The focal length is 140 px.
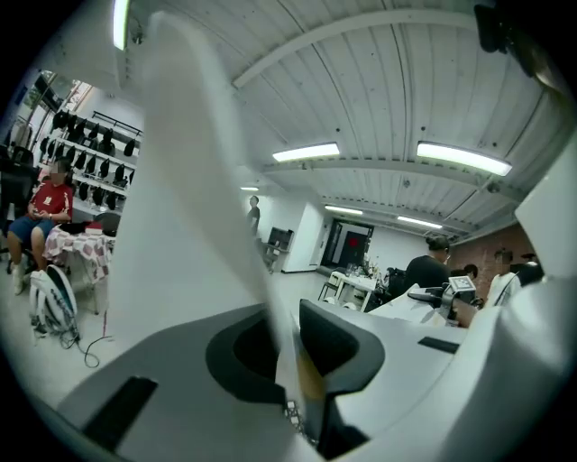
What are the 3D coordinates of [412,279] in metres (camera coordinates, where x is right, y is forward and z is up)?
(1.126, 0.989, -0.433)

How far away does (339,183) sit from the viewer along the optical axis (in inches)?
132.50

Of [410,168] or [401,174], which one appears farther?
[401,174]

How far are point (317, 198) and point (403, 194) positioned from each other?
2618 millimetres

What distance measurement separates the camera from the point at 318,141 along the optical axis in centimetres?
210.6

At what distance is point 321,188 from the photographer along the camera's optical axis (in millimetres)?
3956

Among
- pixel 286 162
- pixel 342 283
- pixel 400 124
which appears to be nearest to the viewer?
pixel 400 124

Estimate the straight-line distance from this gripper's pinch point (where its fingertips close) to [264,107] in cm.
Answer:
252.1

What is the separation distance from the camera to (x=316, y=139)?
207.5cm

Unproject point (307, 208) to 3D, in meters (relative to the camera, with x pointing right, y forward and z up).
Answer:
(0.520, 4.299, 0.768)

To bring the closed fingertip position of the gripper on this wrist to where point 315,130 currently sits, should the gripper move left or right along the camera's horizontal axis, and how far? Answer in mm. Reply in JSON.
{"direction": "right", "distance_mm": 382}

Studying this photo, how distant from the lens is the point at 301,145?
93.14 inches

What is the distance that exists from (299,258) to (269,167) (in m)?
2.955

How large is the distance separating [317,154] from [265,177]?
2534 mm

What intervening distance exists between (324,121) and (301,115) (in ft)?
1.124

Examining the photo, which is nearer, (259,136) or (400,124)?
(400,124)

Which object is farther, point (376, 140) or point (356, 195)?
point (356, 195)

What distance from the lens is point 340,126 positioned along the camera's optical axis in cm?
163.7

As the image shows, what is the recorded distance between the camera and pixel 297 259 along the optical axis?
436.9 centimetres

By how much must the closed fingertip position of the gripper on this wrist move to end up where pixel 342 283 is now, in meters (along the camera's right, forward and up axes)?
(0.888, 2.151, -0.852)

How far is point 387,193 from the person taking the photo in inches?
113.57

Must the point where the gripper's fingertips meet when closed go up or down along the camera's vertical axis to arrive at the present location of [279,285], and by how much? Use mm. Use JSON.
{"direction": "down", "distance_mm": 1161}

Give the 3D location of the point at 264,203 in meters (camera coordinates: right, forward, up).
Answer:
(-1.013, 5.001, 1.106)

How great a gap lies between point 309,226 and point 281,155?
2.665 m

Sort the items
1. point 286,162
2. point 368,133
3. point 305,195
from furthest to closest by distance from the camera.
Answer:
point 305,195
point 286,162
point 368,133

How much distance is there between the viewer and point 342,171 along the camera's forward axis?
279.3cm

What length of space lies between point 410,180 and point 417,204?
3.480 feet
